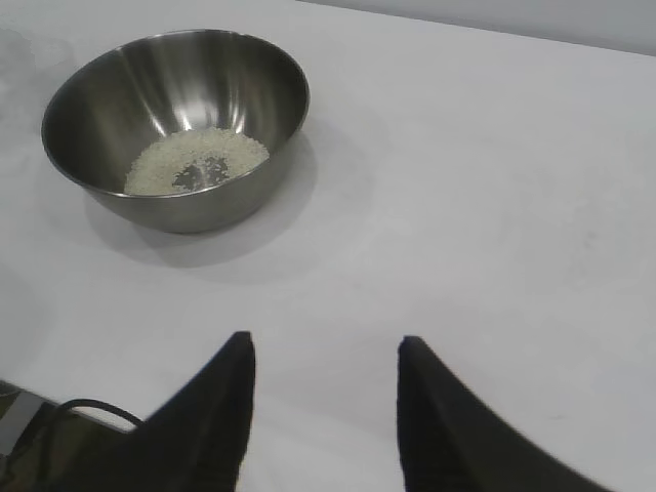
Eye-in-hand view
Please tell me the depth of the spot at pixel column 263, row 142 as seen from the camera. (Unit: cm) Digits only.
37
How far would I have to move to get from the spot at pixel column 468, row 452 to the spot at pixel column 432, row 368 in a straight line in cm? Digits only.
3
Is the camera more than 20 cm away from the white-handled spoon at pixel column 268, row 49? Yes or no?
not in frame
